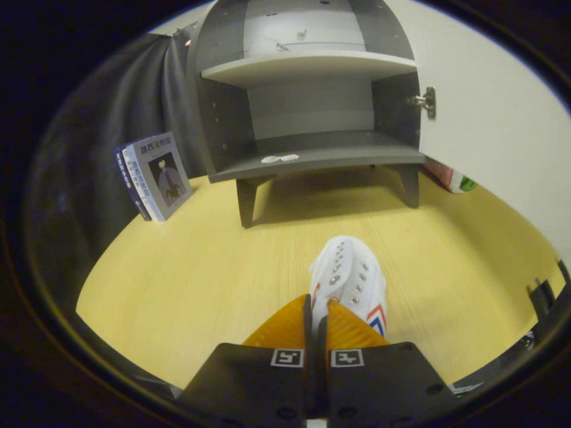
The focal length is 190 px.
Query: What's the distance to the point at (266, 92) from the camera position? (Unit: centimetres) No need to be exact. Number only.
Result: 42
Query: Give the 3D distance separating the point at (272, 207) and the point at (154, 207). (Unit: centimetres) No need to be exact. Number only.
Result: 32
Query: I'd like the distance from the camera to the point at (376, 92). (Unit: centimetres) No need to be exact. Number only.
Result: 37
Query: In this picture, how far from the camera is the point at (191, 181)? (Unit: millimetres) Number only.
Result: 690
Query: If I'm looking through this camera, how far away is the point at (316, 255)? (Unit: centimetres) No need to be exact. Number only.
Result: 27
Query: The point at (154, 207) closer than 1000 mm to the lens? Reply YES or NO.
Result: YES
